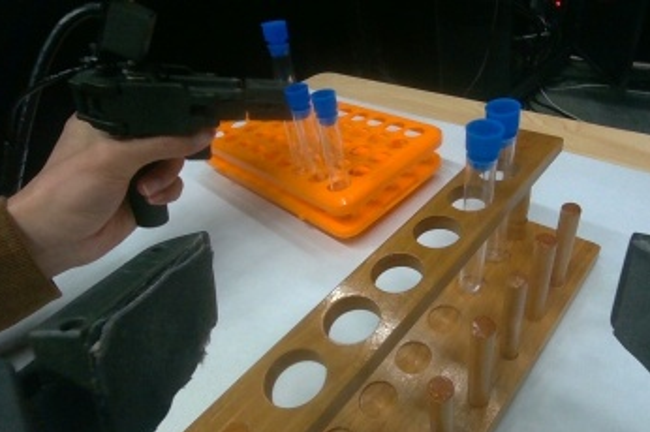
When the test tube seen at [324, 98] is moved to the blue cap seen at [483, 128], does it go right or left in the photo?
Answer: right
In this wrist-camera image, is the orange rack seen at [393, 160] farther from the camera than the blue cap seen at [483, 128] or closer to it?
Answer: farther
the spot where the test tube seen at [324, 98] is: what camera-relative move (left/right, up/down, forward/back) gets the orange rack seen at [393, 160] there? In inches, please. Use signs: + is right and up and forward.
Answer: [-1.8, 1.1, -2.5]
